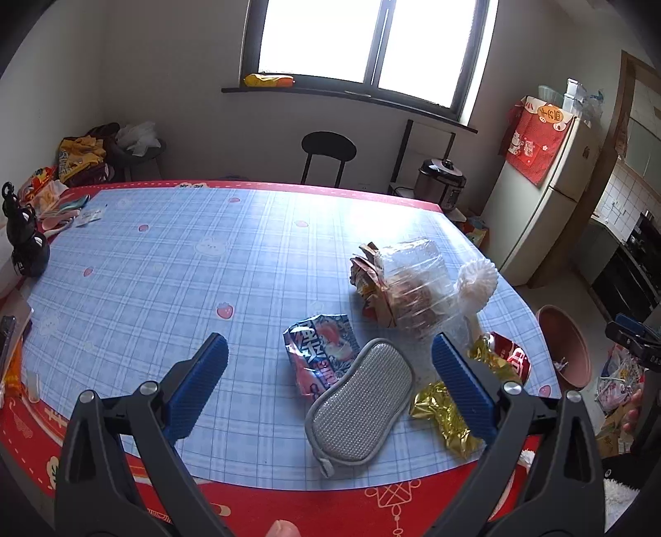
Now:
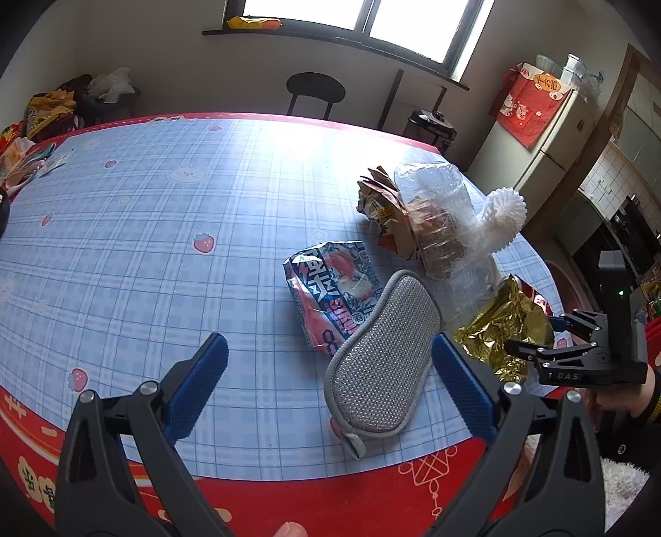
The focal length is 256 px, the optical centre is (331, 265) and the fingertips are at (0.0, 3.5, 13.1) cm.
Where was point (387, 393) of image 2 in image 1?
[357, 430]
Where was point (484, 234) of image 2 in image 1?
[459, 300]
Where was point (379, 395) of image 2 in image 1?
[350, 431]
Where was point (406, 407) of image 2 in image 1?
[374, 443]
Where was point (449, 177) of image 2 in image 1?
[425, 254]
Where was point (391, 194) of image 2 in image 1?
[375, 272]
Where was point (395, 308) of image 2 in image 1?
[367, 369]
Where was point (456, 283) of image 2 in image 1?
[429, 345]
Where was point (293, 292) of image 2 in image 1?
[289, 355]
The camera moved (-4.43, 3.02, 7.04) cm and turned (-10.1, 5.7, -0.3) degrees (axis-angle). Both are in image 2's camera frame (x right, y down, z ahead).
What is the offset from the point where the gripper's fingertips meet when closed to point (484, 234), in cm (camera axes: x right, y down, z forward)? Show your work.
In image 1: (459, 300)
Lens distortion: too large to triangulate
Depth ≈ 27.0 cm
Right of the camera ≈ 18.8 cm
Down from the camera ≈ -3.8 cm
From the fingertips = (right, down, depth) - fingertips = (18.8, -3.8, 27.0) - (0.0, 3.5, 13.1) = (18.8, -7.3, 13.9) cm
Would the fingertips close on that exact spot? no
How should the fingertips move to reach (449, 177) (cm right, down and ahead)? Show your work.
In image 1: (425, 254)
Lens distortion: too large to triangulate
Depth ≈ 26.3 cm
Right of the camera ≈ 13.9 cm
Down from the camera ≈ -10.3 cm
From the fingertips = (right, down, depth) - fingertips = (13.9, -10.3, 26.3) - (0.0, 3.5, 13.1) = (13.9, -13.8, 13.2) cm
Would the fingertips close on that exact spot? no
